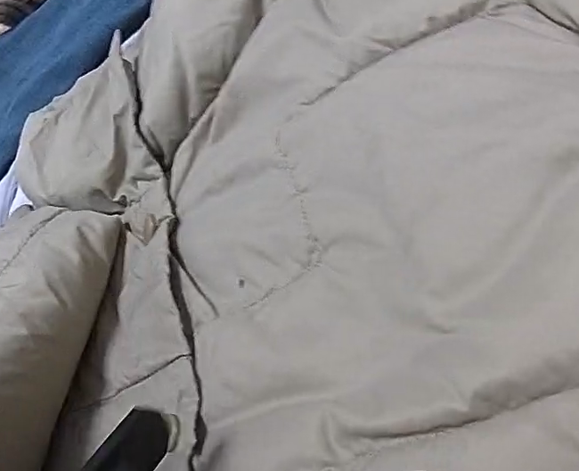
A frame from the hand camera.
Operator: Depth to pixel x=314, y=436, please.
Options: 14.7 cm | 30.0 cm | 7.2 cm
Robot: 14.7 cm
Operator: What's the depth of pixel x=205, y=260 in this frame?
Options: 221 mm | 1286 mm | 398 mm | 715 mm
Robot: 221 mm
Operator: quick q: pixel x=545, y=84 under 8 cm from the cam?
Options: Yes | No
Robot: No
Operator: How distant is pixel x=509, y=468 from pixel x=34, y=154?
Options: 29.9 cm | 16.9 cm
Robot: 29.9 cm
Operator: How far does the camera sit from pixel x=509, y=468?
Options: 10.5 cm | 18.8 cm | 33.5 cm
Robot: 10.5 cm
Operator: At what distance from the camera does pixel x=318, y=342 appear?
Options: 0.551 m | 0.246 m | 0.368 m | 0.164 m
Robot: 0.164 m
